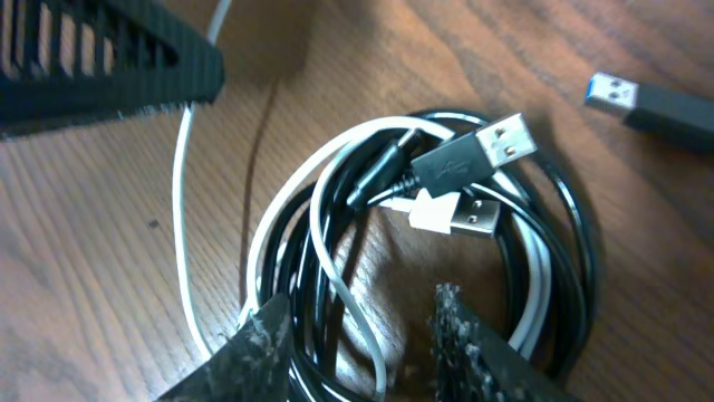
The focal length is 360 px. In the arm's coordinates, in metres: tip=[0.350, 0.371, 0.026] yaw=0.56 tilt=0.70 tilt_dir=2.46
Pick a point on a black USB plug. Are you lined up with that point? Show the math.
Black USB plug: pixel (464, 161)
Where the gripper would land if lowered straight down: (376, 322)
Error right in the picture ≈ 0.031 m
Error up in the picture ≈ 0.046 m
Picture right, in the arm's axes = (cos(yaw), sin(yaw)) = (cos(0.56), sin(0.56)) = (0.847, 0.531)
Picture up, in the arm's axes = (-sin(yaw), cos(yaw)) = (-0.531, 0.847)
Move = error right × picture right + error up × picture up = 0.031 × (0.847, 0.531) + 0.046 × (-0.531, 0.847) = (0.002, 0.055) m
Target = tip + move = (0.350, 0.371) + (0.002, 0.055) = (0.352, 0.426) m
Length of the move = √(0.002² + 0.055²) = 0.055 m
Lined up (within 0.02 m)? 0.055 ≥ 0.02, so no
